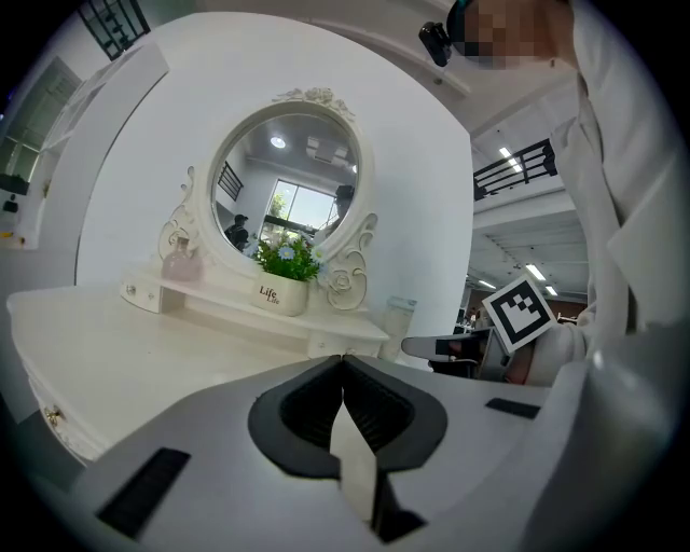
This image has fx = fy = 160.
### Not the pixel distance, the real one: how far is the spot at pixel (327, 262) from the spot at pixel (399, 300)? I need it in centimetres.
Just about 22.5 cm.

### From the camera's point of view, how much farther is the spot at pixel (444, 323) than the spot at pixel (399, 300)? I need it in centimetres.
Just about 17.9 cm.

### Tell me how far into the scene the spot at pixel (335, 141) sits, measured from the camera. I need it in centimetres.
The camera is 46.9 cm from the spot at pixel (335, 141).

### The spot at pixel (327, 262) — depth? I need it in centimetres.
It's 44.7 cm away.

### What depth would a depth sensor at the camera report for the spot at pixel (398, 258)? I need it in centimetres.
It's 52.8 cm away.

